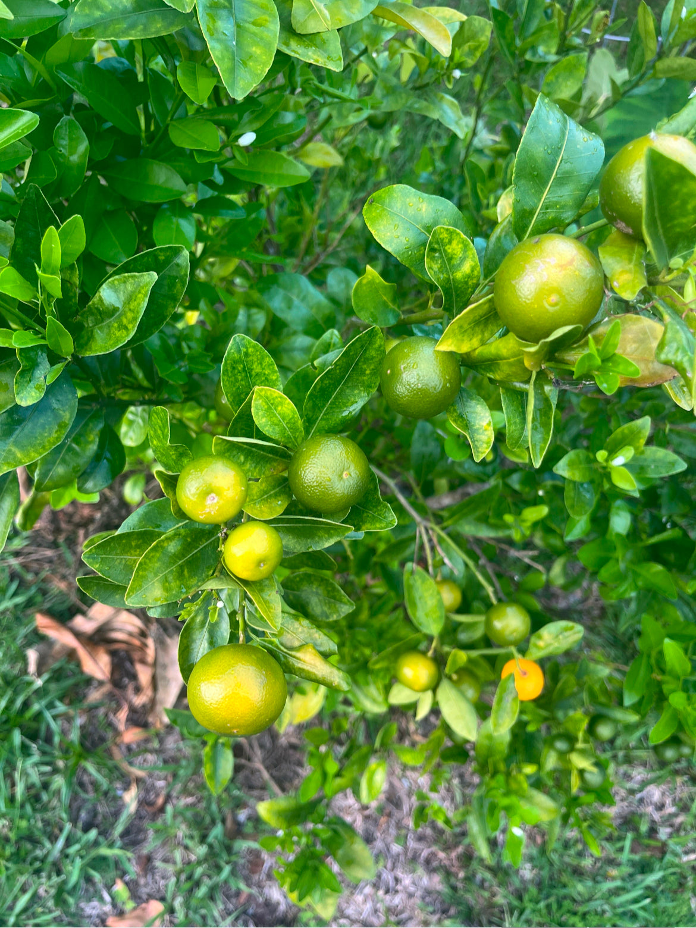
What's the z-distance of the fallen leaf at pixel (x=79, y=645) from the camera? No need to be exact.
Seen from the camera, the fallen leaf at pixel (x=79, y=645) lies at a depth of 72 centimetres.
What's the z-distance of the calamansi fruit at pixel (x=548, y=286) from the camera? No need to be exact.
Seen from the camera, the calamansi fruit at pixel (x=548, y=286) lies at a depth of 26 centimetres.
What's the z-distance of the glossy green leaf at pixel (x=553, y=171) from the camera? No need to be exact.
Seen from the camera, the glossy green leaf at pixel (x=553, y=171) lies at a depth of 29 centimetres.
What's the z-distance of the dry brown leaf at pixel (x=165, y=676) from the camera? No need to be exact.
Seen from the camera, the dry brown leaf at pixel (x=165, y=676) lies at a depth of 72 centimetres.
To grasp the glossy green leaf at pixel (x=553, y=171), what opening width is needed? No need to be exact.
The width of the glossy green leaf at pixel (x=553, y=171) is 3 centimetres.
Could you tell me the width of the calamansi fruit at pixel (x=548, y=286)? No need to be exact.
Edge to edge, the calamansi fruit at pixel (x=548, y=286) spans 4 centimetres.
